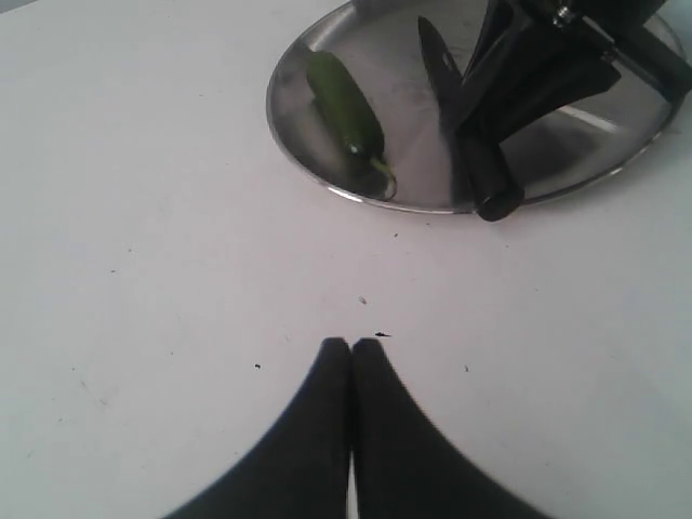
The image puts the vegetable @ (343, 108) at a depth of 0.33 m.
The lateral and vertical move bringing the gripper in line with the vegetable @ (343, 108) is 0.00 m to the left and 0.03 m up.
Measured at the fingertips, my distance to the knife @ (489, 184) is 0.17 m.
Lining the jaws up with the plate @ (611, 141) requires a translation of 0.15 m to the right and 0.02 m up.
